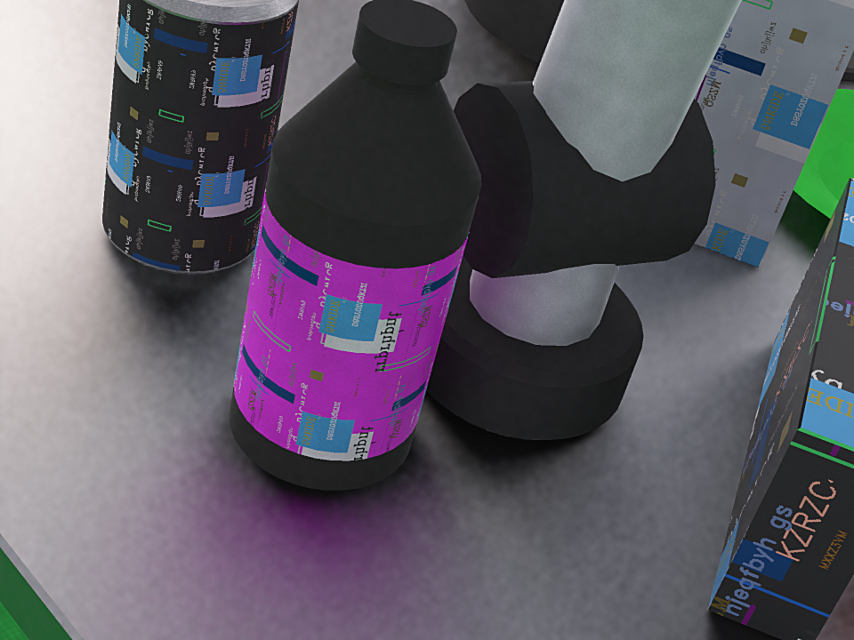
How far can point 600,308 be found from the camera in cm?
54.9

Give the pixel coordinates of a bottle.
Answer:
[356,260]

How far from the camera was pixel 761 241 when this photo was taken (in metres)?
0.673

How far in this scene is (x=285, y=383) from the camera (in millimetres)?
487

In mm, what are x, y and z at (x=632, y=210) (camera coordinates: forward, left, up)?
(503, -71, 38)

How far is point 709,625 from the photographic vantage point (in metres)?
0.499

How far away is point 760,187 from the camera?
0.658m

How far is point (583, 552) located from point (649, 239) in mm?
114

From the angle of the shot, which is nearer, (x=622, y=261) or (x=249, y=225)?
(x=622, y=261)

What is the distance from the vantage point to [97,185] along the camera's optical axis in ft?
2.052

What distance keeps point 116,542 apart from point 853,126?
50.0cm

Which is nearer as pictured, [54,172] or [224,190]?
[224,190]

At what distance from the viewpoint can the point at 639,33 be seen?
17.87 inches

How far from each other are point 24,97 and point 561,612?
355 millimetres

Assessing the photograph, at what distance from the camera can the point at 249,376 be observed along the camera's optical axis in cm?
50.0

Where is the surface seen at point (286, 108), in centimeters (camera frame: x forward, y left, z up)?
(70.7, 6.9, 10.4)

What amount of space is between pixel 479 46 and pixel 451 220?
1.207ft

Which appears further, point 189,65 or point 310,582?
point 189,65
